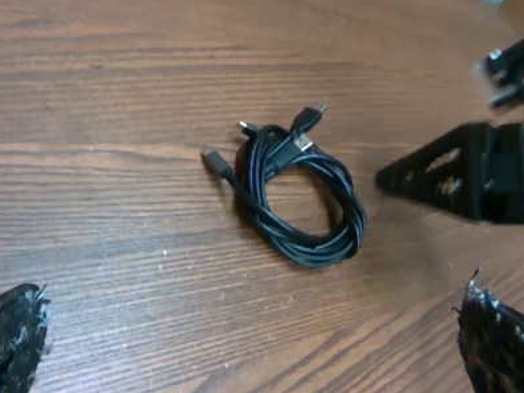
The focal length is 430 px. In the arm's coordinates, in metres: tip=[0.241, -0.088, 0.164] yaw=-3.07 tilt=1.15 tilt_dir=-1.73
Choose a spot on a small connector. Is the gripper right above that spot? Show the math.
Small connector: pixel (214, 162)
Where the gripper would land: below the image
Gap right in the image ~ 0.052 m
Gap up in the image ~ 0.169 m
Image right, in the arm's axes = (cos(yaw), sin(yaw)) = (cos(-3.07), sin(-3.07)) = (-0.997, -0.072)
Image up, in the arm's axes = (-sin(yaw), cos(yaw)) = (0.072, -0.997)
Move = gap right * image right + gap up * image up = 0.052 * (-0.997, -0.072) + 0.169 * (0.072, -0.997) = (-0.040, -0.172) m
Target = tip + move = (0.241, -0.088) + (-0.040, -0.172) = (0.201, -0.260) m
Distance to move = sqrt((-0.040)**2 + (-0.172)**2) = 0.177 m
Lined up (within 0.02 m)? 0.177 >= 0.02, so no
